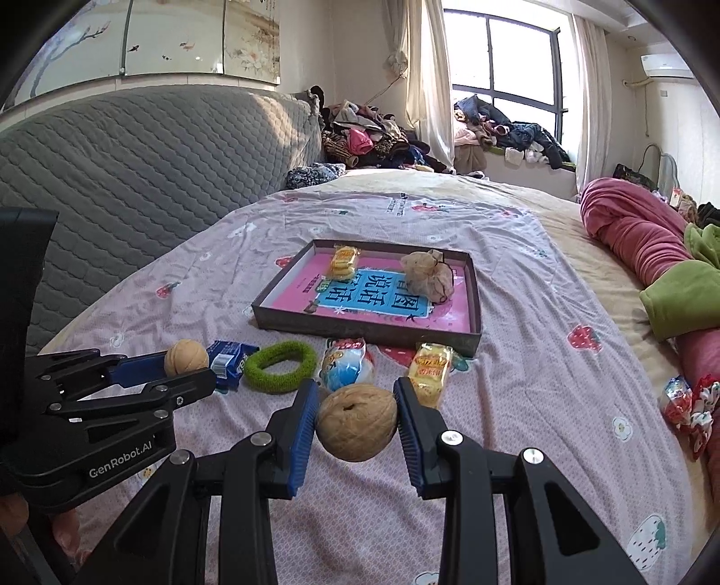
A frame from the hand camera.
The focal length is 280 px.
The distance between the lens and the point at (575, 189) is 1.96 metres.
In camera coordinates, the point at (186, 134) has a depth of 0.64 metres.
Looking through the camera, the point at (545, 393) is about 0.24 metres away.
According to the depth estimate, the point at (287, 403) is 0.26 metres from the camera.
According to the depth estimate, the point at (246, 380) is 0.29 metres from the camera.
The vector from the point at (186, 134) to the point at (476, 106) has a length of 2.82 metres.
